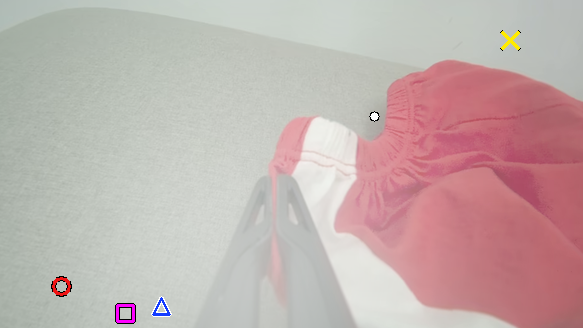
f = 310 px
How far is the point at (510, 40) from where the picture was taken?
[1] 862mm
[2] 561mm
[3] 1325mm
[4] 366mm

2

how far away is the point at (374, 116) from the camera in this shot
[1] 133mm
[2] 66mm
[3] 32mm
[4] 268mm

4

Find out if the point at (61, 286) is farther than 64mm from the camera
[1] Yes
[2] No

1

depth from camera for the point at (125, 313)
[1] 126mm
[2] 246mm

1

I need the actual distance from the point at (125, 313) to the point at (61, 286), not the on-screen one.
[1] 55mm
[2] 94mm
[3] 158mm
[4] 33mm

4

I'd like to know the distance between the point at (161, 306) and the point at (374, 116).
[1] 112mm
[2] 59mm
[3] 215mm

3

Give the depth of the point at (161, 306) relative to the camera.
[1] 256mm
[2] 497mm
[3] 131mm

3

